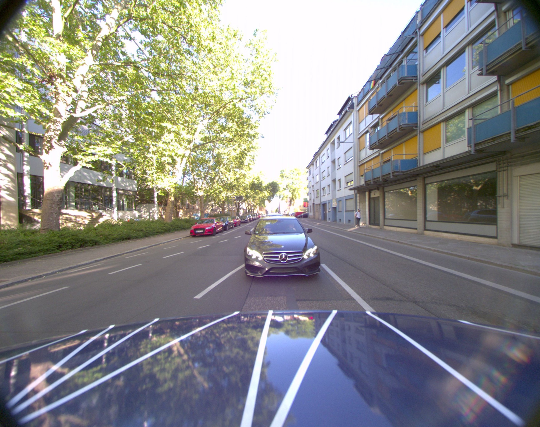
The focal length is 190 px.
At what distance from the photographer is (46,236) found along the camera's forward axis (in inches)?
302

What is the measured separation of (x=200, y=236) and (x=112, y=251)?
6575 mm

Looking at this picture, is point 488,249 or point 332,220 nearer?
point 488,249

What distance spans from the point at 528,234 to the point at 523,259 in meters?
1.33

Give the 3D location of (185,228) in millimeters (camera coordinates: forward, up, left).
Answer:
(18787, -1310, 8426)

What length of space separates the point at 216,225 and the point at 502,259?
15.0m

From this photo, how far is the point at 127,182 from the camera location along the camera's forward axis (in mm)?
27988

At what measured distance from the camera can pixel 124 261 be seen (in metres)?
7.70

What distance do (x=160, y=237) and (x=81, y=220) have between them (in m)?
7.66

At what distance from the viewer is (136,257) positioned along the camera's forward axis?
8398 mm

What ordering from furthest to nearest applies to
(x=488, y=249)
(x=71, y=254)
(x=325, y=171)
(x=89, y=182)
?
(x=325, y=171), (x=89, y=182), (x=71, y=254), (x=488, y=249)

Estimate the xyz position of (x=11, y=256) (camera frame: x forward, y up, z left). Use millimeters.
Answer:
(6334, -1349, 8661)

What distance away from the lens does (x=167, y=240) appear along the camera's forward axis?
41.7ft

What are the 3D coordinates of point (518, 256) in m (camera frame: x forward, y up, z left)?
(6.24, -1.36, -8.14)

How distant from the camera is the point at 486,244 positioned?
306 inches

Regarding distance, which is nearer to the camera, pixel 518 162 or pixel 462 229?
pixel 518 162

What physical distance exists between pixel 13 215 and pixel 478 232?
2590 cm

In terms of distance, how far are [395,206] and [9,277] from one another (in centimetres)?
1989

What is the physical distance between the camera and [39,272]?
19.9 feet

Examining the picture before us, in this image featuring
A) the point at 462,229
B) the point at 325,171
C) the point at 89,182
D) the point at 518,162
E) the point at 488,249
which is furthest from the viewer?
the point at 325,171

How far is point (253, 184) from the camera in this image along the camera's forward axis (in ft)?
114

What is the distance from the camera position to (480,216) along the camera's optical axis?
48.7 feet

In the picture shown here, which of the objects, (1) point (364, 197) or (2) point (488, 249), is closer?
(2) point (488, 249)
